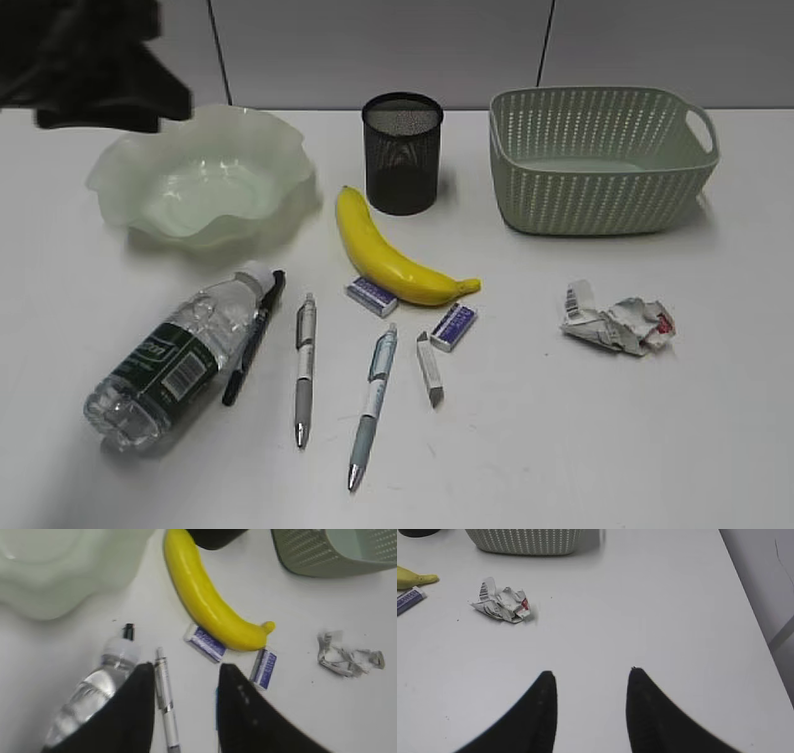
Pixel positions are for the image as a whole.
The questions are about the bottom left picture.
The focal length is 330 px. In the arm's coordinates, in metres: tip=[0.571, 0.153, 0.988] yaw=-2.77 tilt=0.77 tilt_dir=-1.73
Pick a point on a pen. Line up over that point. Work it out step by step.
Pen: at (166, 713)
Where the gripper would land: (89, 694)
Gap right in the image ≈ 0.087 m
Gap up in the image ≈ -0.018 m
Image right, in the arm's axes = (cos(yaw), sin(yaw)) = (cos(-2.77), sin(-2.77)) = (-0.932, -0.363)
Image up, in the arm's axes = (-sin(yaw), cos(yaw)) = (0.363, -0.932)
Move = gap right × image right + gap up × image up = 0.087 × (-0.932, -0.363) + (-0.018) × (0.363, -0.932) = (-0.088, -0.015) m
New position = tip + move = (0.571, 0.153) + (-0.088, -0.015) = (0.483, 0.138) m
Length of the move = √((-0.088)² + (-0.015)²) = 0.089 m
Lined up before moving (within 0.02 m)? 0.089 ≥ 0.02, so no
